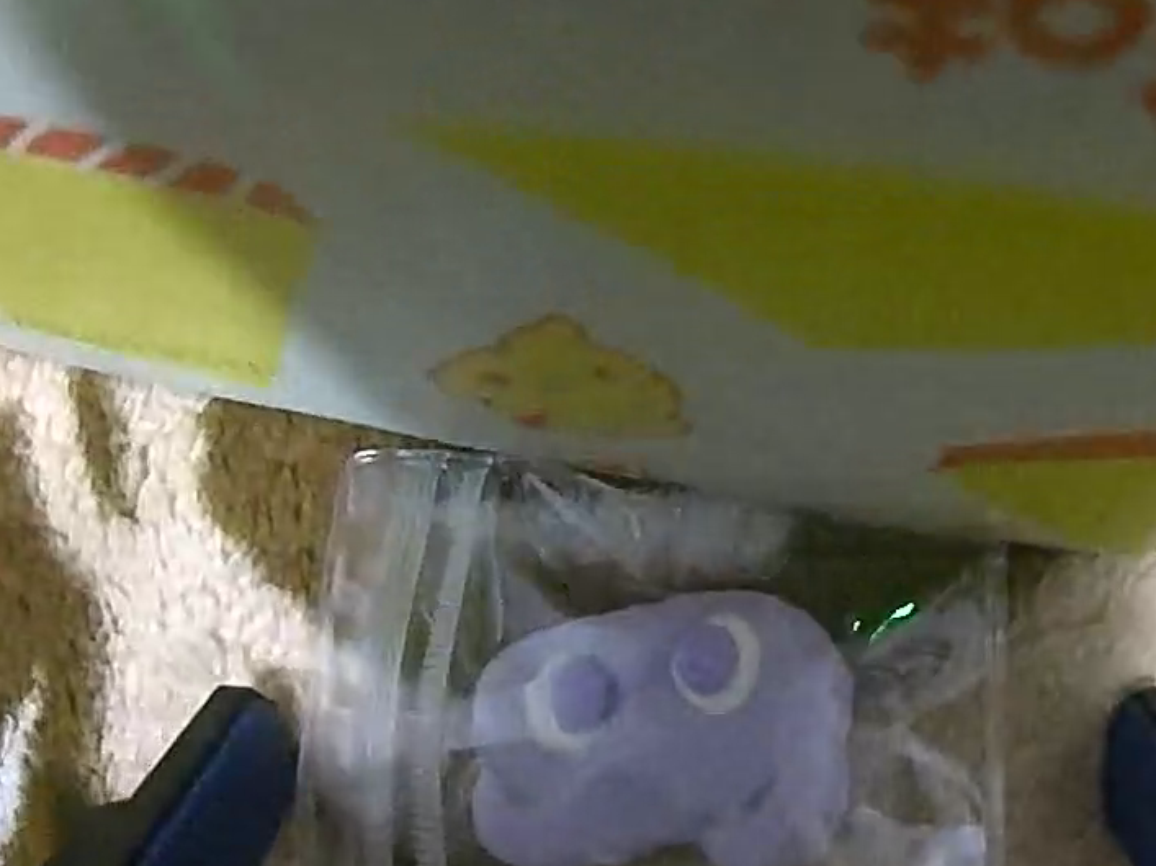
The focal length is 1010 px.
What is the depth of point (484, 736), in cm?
10.3
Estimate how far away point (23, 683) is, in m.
0.109
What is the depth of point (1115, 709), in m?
0.096
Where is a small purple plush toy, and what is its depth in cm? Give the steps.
Pixel: (631, 732)
Edges: (473, 726), (846, 737)
Span in pixels = sqrt((846 - 473)^2 + (737 - 726)^2) = 373 px
Actual span: about 4.0 cm
Distance from the camera = focal length * actual span / span in pixels = 1010 * 4.0 / 373 = 10.8 cm
